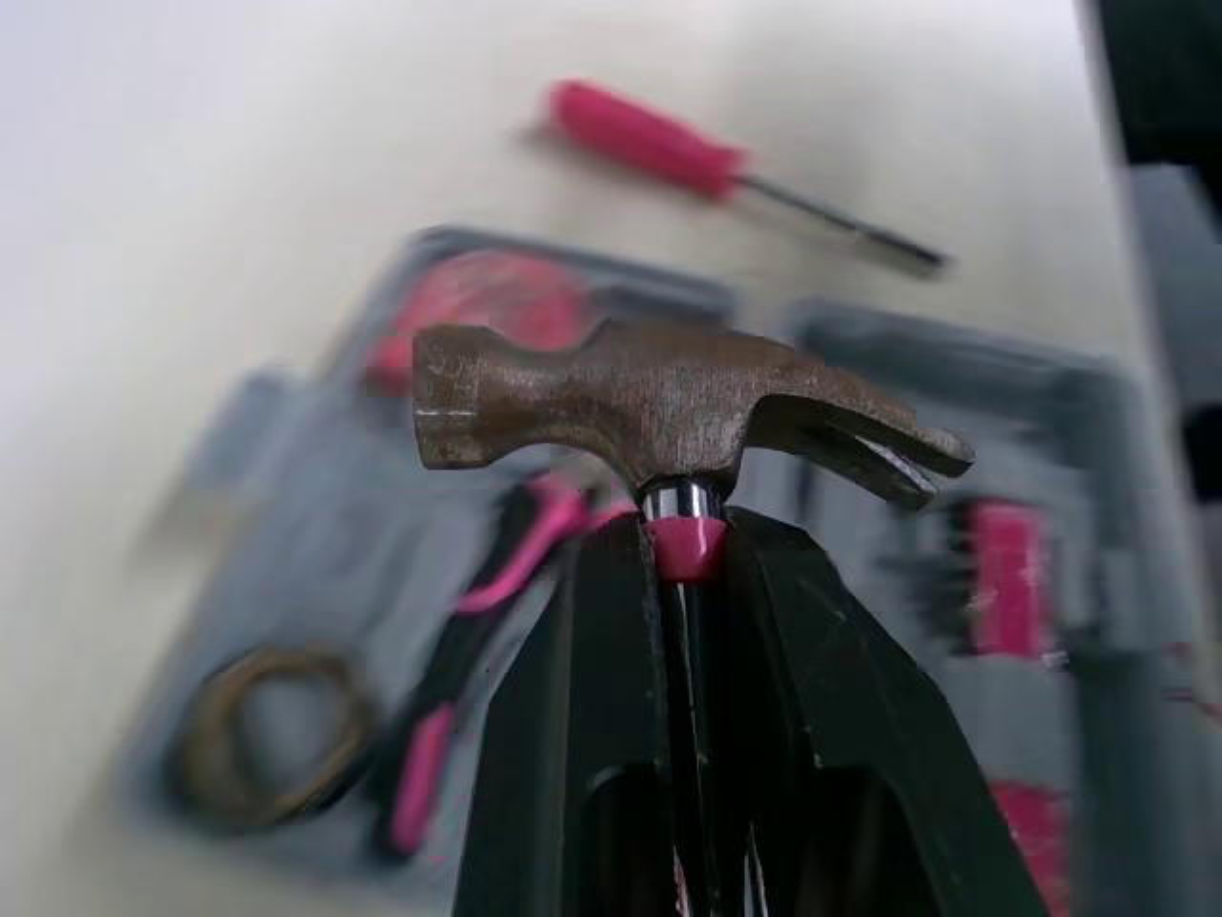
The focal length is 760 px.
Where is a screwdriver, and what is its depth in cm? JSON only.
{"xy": [600, 119], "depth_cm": 30.8}
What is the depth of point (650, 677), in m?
0.063
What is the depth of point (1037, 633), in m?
0.196
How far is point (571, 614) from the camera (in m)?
0.073
